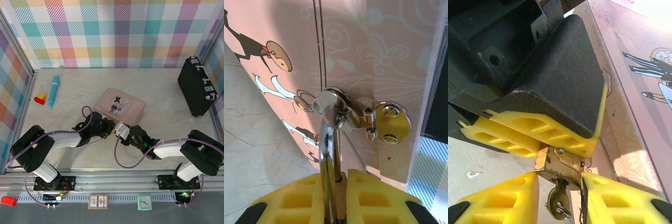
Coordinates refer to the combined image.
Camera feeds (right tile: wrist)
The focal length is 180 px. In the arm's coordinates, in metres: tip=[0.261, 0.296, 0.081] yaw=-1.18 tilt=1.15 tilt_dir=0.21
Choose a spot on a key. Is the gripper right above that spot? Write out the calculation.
Key: at (559, 203)
Going straight down, the gripper lands at: (559, 181)
Gap right in the image ~ 0.000 m
Gap up in the image ~ -0.010 m
Image right, in the arm's axes = (cos(yaw), sin(yaw)) = (cos(-1.18), sin(-1.18)) = (0.381, -0.925)
Image up, in the arm's axes = (-sin(yaw), cos(yaw)) = (0.925, 0.381)
Move = gap right * image right + gap up * image up = 0.000 * (0.381, -0.925) + (-0.010) * (0.925, 0.381) = (-0.009, -0.004) m
Goal = tip + move = (0.261, 0.296) + (-0.009, -0.004) = (0.252, 0.292) m
Distance to move = sqrt((-0.009)**2 + (-0.004)**2) = 0.010 m
Lined up (within 0.02 m)? 0.010 < 0.02, so yes
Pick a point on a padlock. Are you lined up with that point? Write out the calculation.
Padlock: at (561, 163)
Going straight down, the gripper lands at: (559, 181)
Gap right in the image ~ -0.003 m
Gap up in the image ~ 0.006 m
Image right, in the arm's axes = (cos(yaw), sin(yaw)) = (cos(-1.18), sin(-1.18)) = (0.381, -0.925)
Image up, in the arm's axes = (-sin(yaw), cos(yaw)) = (0.925, 0.381)
Move = gap right * image right + gap up * image up = -0.003 * (0.381, -0.925) + 0.006 * (0.925, 0.381) = (0.004, 0.005) m
Goal = tip + move = (0.261, 0.296) + (0.004, 0.005) = (0.265, 0.301) m
Distance to move = sqrt(0.004**2 + 0.005**2) = 0.006 m
Lined up (within 0.02 m)? 0.006 < 0.02, so yes
